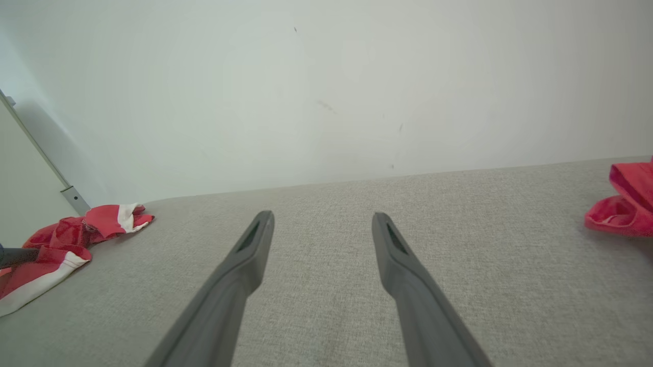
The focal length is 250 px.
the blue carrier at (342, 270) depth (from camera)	not in view
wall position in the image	(327, 76)
